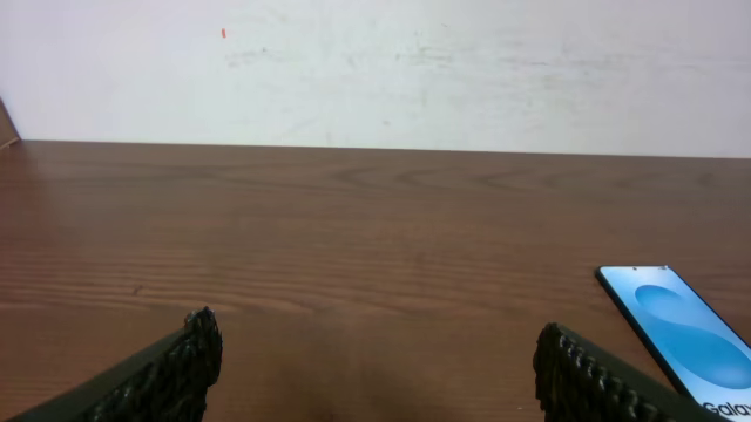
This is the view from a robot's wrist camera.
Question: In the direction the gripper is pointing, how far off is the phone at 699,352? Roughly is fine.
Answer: 6 inches.

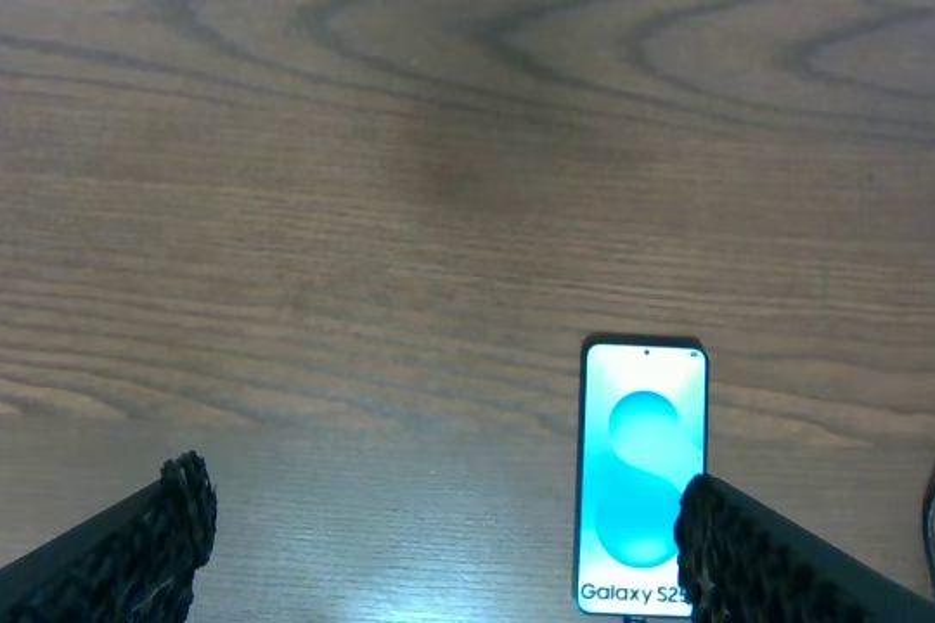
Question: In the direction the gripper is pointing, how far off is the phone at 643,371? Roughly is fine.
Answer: 8 inches.

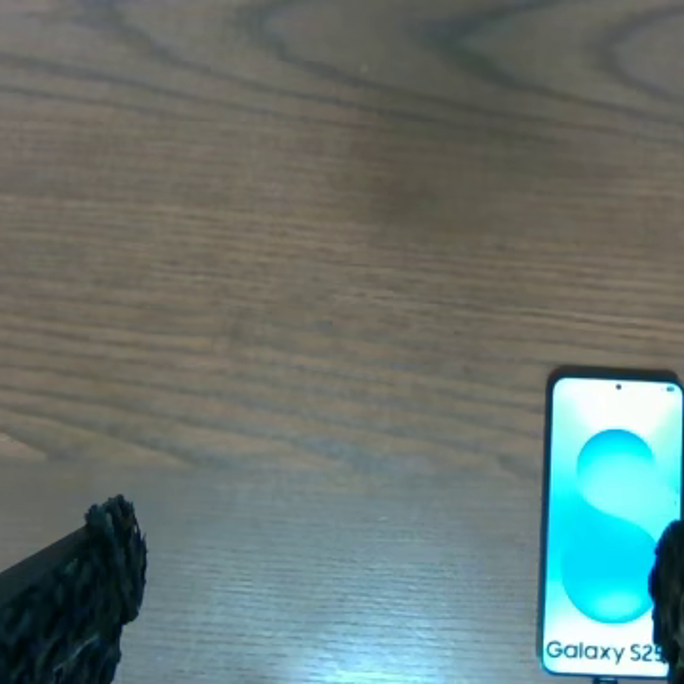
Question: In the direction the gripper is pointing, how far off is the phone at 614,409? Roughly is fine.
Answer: 8 inches.

